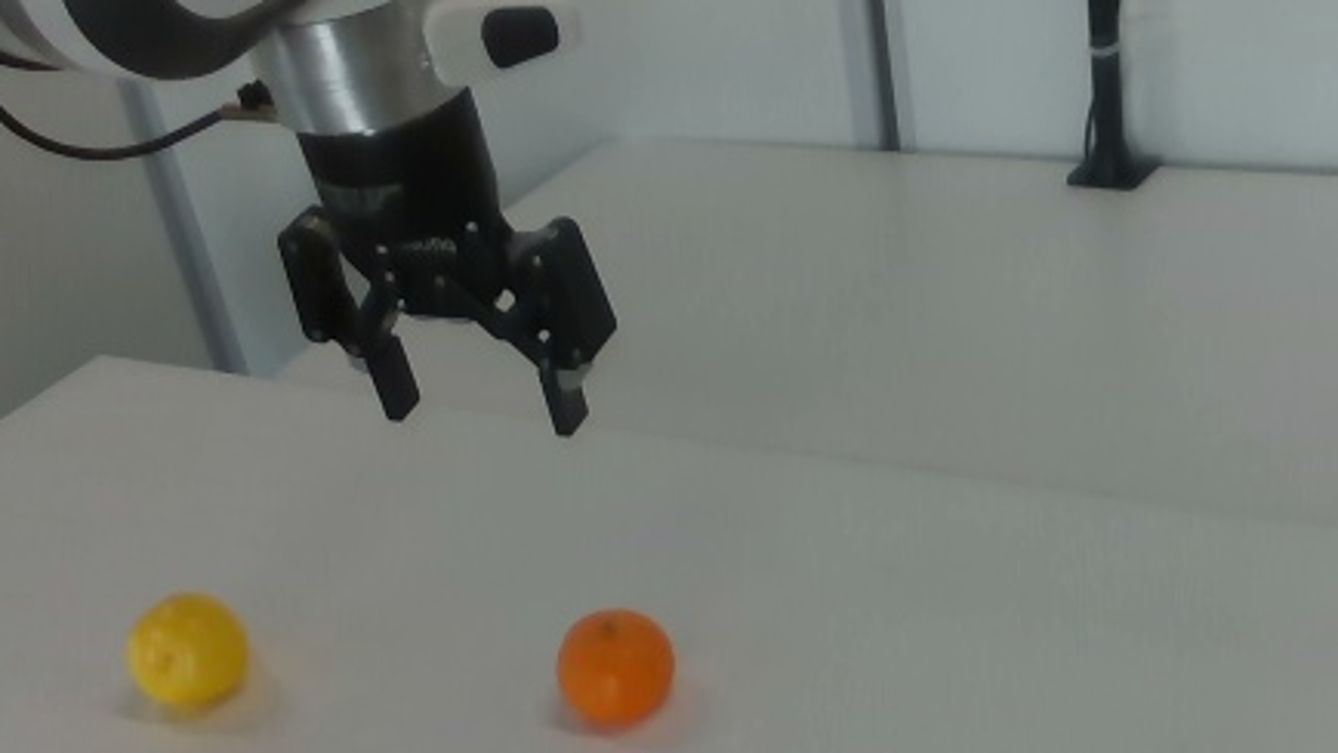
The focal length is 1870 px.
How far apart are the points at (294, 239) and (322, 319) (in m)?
0.043
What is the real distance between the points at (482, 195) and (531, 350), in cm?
7.3
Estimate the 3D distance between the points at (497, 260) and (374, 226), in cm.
5.5
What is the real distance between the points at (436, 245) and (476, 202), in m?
0.031
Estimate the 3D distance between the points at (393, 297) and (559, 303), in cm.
8.0
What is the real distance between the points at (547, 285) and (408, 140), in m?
0.084
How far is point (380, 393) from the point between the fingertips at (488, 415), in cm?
5.2
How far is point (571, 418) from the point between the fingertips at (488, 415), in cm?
5.2
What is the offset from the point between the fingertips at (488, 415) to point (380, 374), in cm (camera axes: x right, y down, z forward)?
-4.9, -1.8, -1.0
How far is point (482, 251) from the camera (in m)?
0.810
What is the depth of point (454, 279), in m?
0.818
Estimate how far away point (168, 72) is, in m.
0.659
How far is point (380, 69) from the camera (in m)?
0.738
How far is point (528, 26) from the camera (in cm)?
76.7
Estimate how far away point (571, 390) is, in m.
0.852
